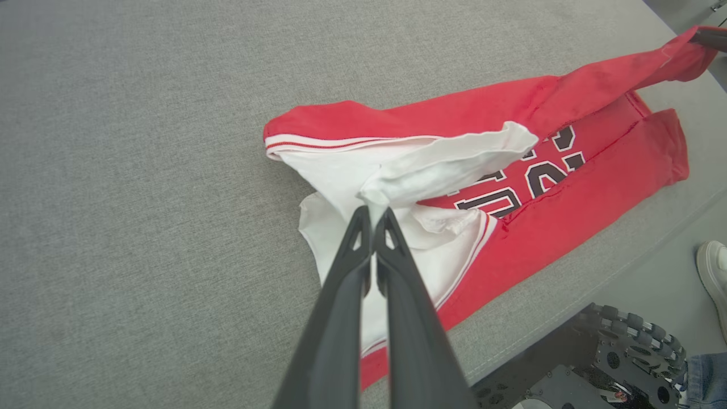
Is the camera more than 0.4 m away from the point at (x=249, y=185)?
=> no
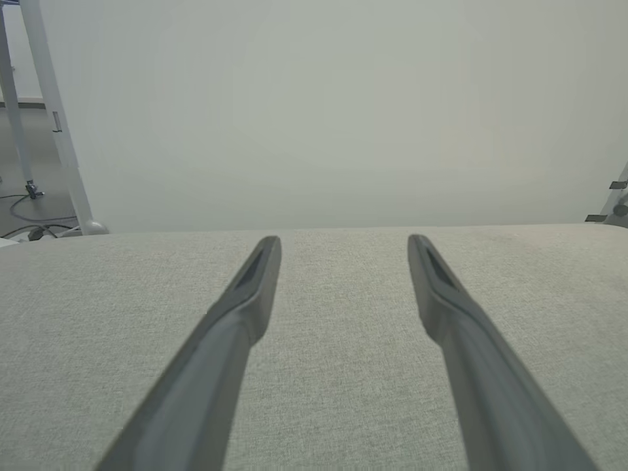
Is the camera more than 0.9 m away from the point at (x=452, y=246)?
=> no
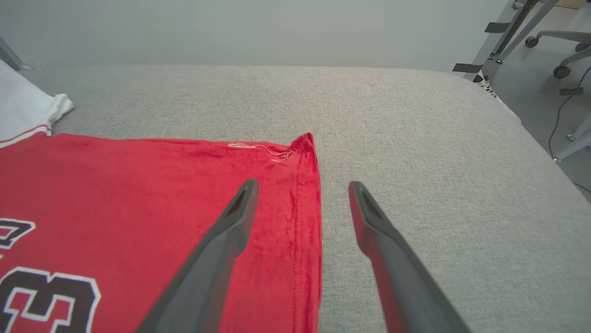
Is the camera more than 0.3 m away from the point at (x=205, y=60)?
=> yes
